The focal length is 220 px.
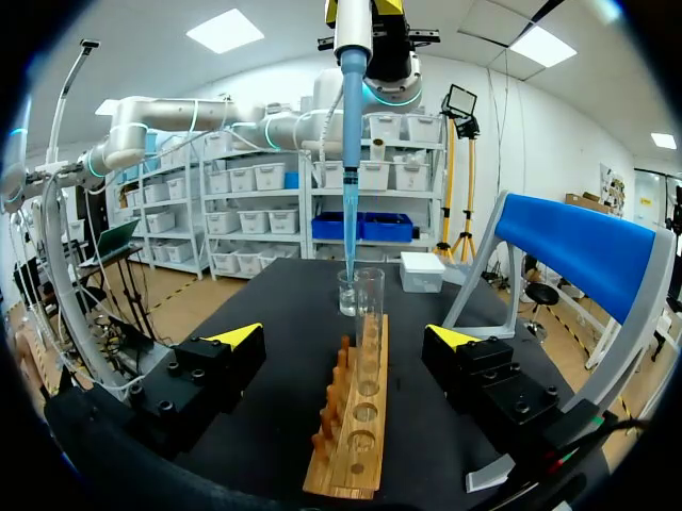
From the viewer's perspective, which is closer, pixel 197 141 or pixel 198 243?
pixel 197 141

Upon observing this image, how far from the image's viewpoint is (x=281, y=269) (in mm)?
686

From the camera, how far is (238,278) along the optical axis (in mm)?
2326

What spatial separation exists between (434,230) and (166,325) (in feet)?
8.586

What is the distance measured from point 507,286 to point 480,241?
2.092ft

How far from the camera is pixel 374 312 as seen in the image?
153 mm

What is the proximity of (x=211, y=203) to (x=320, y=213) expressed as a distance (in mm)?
1427

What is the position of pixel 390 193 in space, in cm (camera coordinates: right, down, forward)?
(36.4, -46.4, 176.4)

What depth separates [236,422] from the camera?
0.645 ft

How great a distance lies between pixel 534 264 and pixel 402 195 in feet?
4.222

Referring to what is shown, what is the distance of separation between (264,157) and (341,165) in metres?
1.041

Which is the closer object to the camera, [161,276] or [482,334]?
[482,334]

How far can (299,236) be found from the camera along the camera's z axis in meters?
1.995

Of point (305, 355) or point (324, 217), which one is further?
point (324, 217)

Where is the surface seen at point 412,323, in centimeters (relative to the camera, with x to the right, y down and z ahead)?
(13.5, 14.6, 42.1)

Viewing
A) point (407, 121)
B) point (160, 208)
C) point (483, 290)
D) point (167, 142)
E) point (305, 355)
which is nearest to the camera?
point (305, 355)

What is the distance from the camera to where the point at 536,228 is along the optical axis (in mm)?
188

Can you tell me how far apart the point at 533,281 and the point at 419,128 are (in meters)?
1.835

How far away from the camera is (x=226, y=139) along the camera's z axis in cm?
180.3

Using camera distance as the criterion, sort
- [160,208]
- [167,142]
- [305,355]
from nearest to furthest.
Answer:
[305,355] < [167,142] < [160,208]

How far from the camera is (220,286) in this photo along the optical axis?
2.120 metres

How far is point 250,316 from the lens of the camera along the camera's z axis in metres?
0.435

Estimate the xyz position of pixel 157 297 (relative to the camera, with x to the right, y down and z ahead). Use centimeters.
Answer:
(-204.2, 51.2, 175.7)
